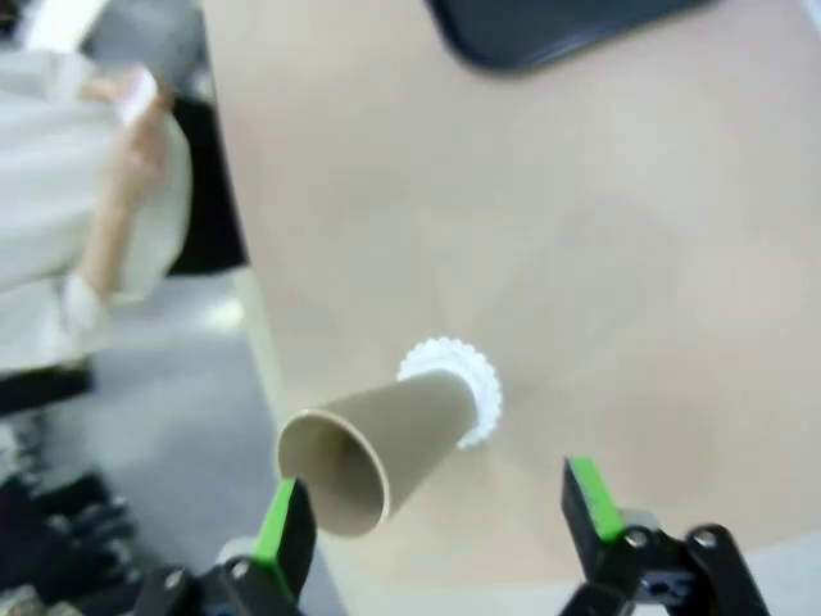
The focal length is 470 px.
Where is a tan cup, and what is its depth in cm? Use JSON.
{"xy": [329, 449], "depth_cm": 31.8}
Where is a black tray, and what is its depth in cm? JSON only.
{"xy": [500, 35], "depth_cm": 33.3}
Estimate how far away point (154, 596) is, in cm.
7.3
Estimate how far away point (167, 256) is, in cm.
63.0
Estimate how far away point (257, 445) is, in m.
1.830
